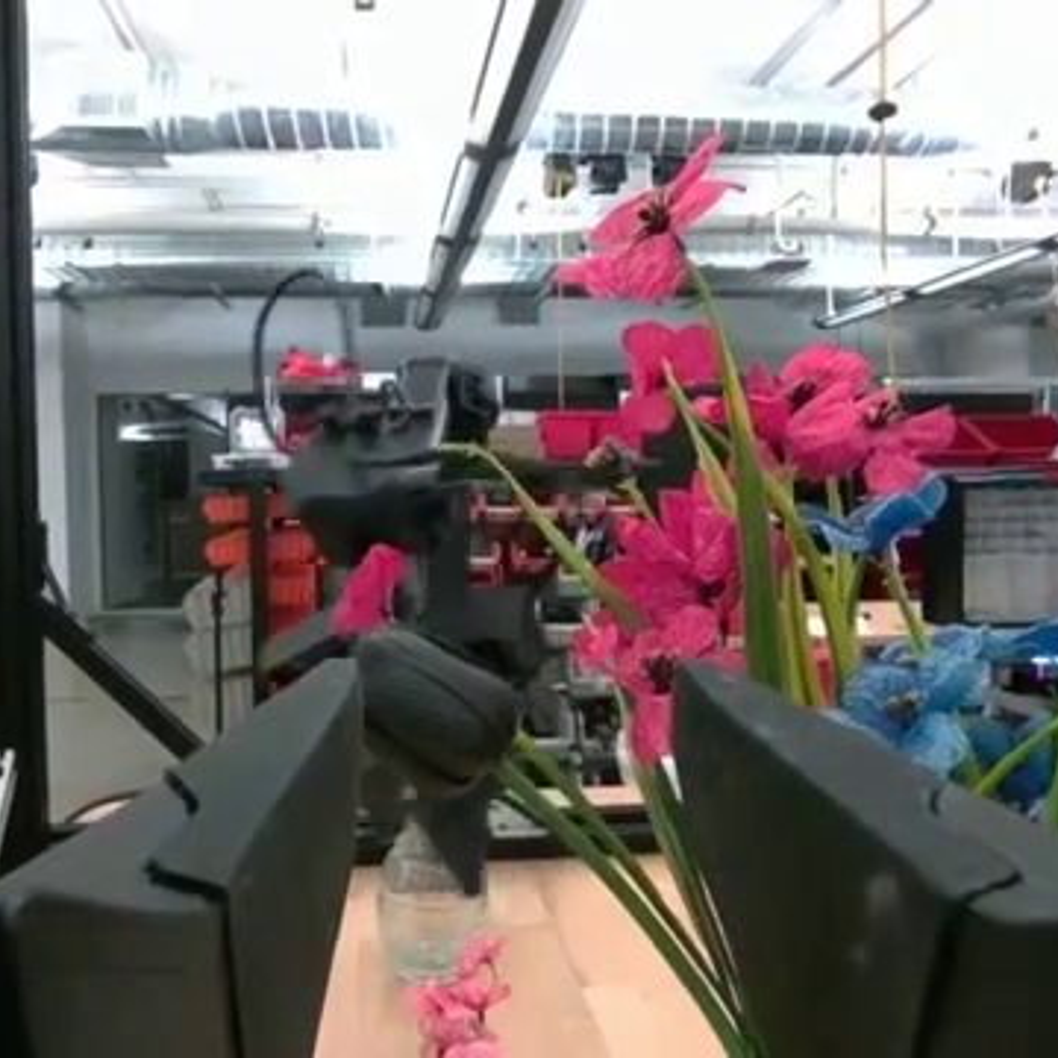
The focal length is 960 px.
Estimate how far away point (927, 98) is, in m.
3.881
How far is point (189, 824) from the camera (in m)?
0.067
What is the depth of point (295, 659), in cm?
42.9
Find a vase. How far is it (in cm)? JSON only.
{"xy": [433, 915], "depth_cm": 59.6}
